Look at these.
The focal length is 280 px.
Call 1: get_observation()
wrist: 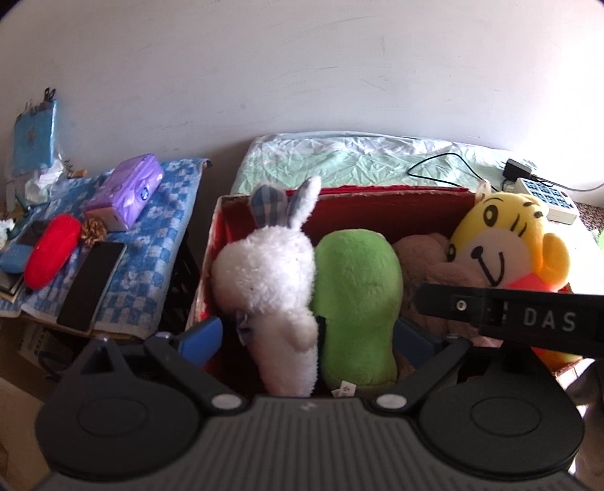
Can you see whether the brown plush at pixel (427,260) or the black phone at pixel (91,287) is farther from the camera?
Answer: The black phone
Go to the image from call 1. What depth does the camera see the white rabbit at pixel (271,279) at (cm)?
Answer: 16 cm
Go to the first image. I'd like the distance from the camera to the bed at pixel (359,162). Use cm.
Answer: 52 cm
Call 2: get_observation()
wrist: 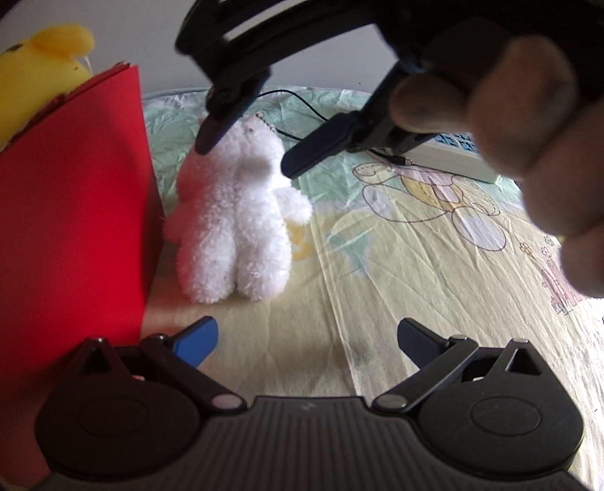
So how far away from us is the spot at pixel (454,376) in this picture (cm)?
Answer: 7 cm
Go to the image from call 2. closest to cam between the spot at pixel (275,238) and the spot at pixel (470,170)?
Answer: The spot at pixel (275,238)
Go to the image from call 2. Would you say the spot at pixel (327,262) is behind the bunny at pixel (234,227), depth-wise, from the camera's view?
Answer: Yes
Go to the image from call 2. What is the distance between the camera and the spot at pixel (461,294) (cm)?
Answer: 19 cm
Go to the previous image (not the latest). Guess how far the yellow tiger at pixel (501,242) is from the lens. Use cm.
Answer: 19 cm
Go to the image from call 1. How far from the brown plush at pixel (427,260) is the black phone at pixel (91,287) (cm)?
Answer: 43 cm
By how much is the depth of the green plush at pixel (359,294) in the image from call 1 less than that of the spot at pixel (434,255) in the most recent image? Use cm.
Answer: 3 cm
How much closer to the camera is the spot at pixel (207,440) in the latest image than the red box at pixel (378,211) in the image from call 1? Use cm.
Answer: 20 cm
